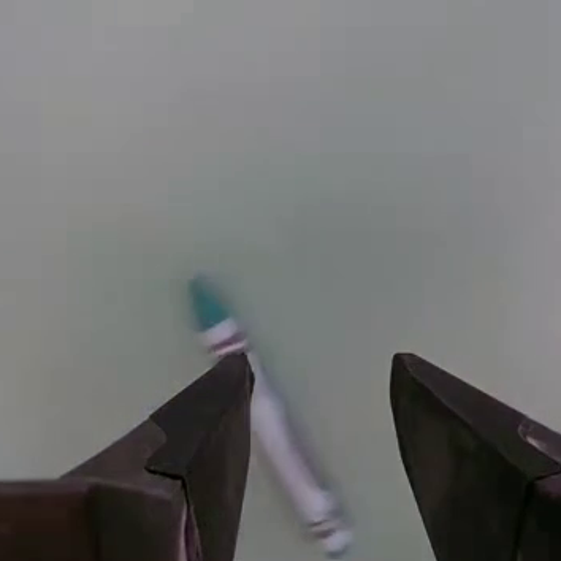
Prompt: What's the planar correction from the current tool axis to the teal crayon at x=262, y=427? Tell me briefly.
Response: It's 1.4 cm to the left and 3.2 cm down.

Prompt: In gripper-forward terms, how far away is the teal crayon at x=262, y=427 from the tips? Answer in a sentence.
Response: In the gripper's forward direction, the gap from the tips to the teal crayon at x=262, y=427 measures 2.9 cm.

